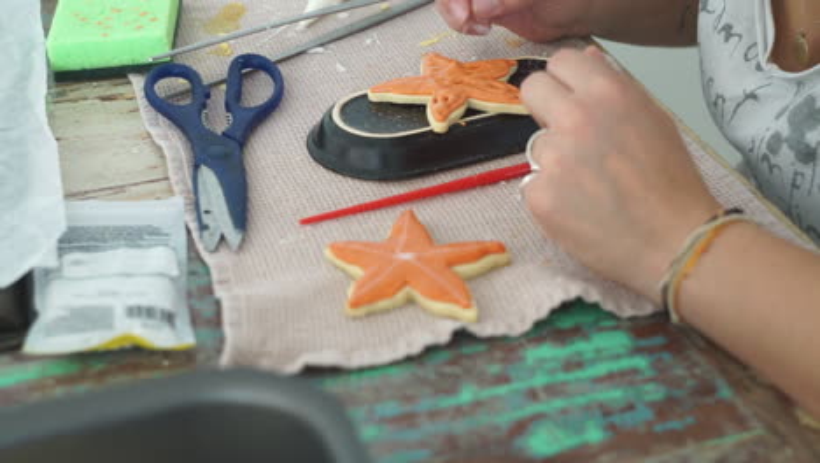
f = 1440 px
[request] How far is the starfish cookie located at (414, 270) away from the white plastic bag located at (114, 281)?
[reply] 143 millimetres
[request] If you measured straight from the beaded bracelet located at (694, 256) to the red paintbrush located at (426, 192) with a ruler, what would you get?
[reply] 155 millimetres
[request] Tell me the distance from the viewpoint to the white plastic bag.
[reply] 683 millimetres
